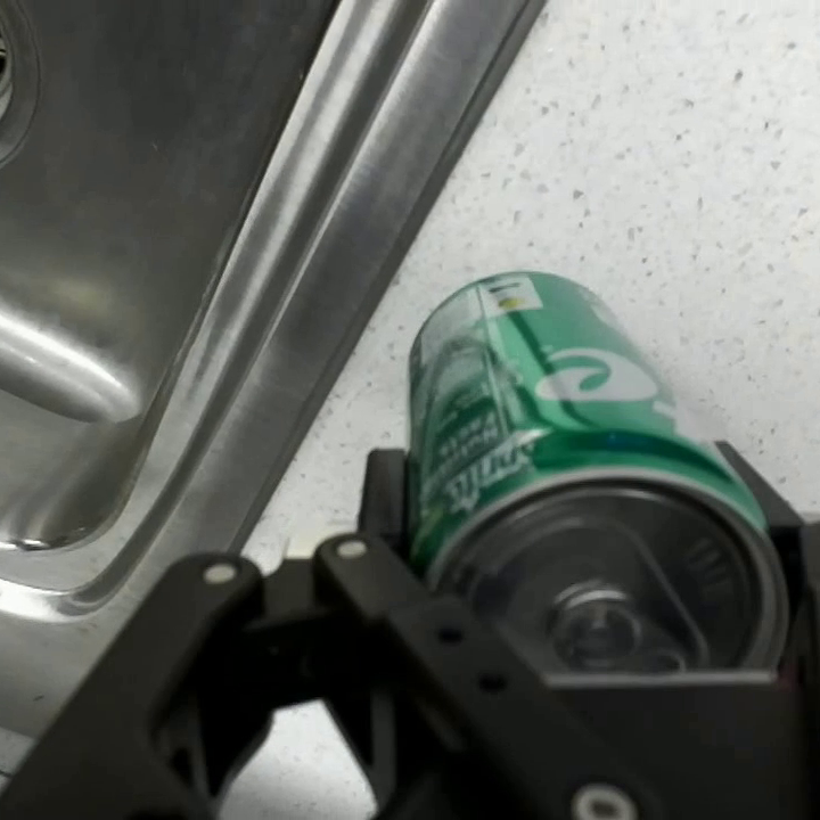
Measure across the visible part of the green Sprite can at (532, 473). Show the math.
True span ≈ 5.3 cm
Endpoints: (411, 476), (732, 470)
Span in pixels = √((732 - 411)² + (476 - 470)²) = 321 px
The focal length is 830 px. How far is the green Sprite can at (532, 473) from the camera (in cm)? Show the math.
Distance = focal length × true span / span in pixels = 830 × 5.3 / 321 = 13.7 cm
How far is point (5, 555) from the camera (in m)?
0.349
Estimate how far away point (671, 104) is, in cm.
24.9
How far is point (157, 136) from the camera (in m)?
0.378
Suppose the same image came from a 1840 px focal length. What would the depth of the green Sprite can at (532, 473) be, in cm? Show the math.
Distance = focal length × true span / span in pixels = 1840 × 5.3 / 321 = 30.4 cm
